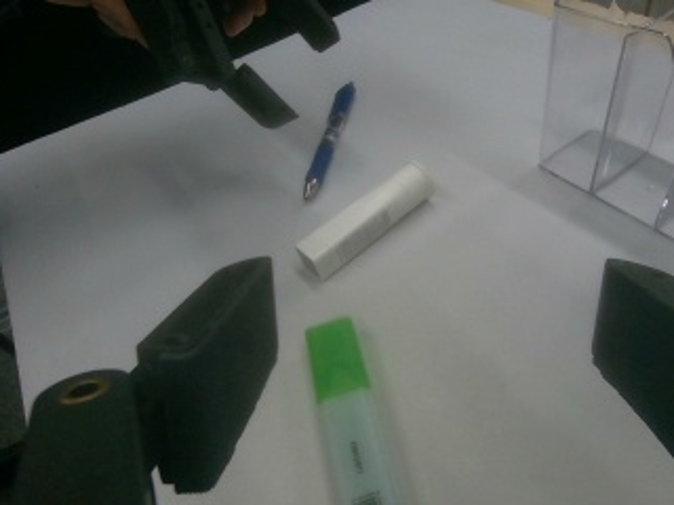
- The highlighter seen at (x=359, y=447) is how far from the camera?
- Approx. 17.8 cm.
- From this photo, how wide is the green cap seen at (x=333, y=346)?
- Approx. 2.2 cm.
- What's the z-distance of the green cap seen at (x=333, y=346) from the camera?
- Approx. 21.1 cm.
